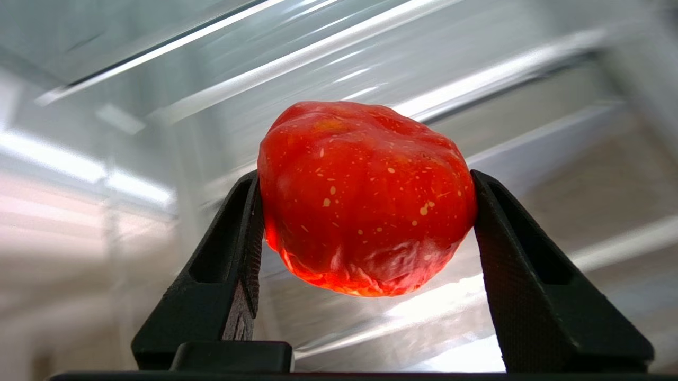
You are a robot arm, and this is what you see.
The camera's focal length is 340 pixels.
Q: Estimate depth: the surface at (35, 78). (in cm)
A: Roughly 23.6 cm from the viewpoint.
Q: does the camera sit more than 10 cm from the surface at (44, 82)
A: yes
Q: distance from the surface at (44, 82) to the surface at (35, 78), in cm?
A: Roughly 0.5 cm in a straight line.
